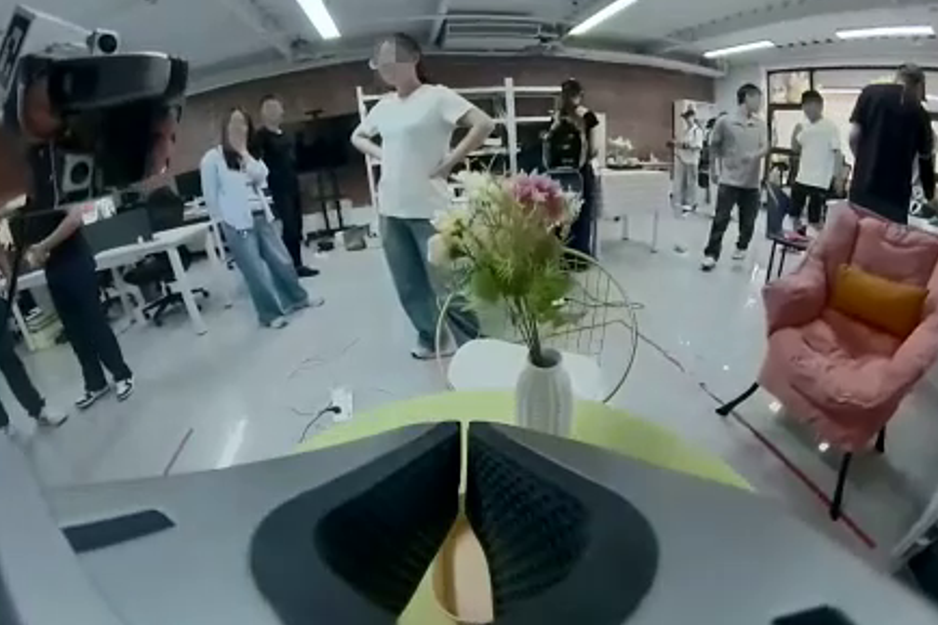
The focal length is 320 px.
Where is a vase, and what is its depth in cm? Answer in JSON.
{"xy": [543, 388], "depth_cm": 30.8}
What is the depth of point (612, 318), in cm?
197.3
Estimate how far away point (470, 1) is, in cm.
324.2
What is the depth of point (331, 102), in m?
4.163
